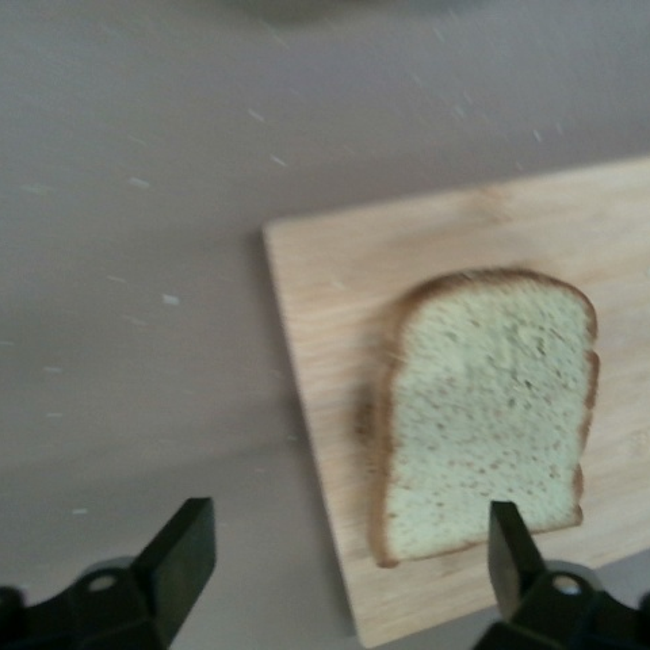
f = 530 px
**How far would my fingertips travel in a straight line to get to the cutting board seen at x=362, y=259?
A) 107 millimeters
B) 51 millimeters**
A

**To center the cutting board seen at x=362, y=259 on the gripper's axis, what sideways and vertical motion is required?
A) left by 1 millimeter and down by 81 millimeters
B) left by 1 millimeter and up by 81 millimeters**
B

